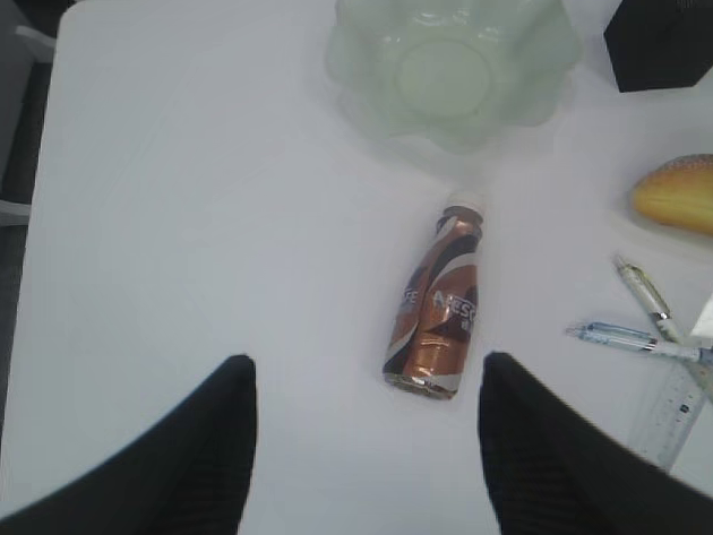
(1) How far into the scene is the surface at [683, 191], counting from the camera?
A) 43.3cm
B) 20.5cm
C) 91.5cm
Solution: A
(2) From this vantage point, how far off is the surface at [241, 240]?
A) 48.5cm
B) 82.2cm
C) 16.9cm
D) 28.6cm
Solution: A
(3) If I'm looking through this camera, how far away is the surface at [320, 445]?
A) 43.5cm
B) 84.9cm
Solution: A
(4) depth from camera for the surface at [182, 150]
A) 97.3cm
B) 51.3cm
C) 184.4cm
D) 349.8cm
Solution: B
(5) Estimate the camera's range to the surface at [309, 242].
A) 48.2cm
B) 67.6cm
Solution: A
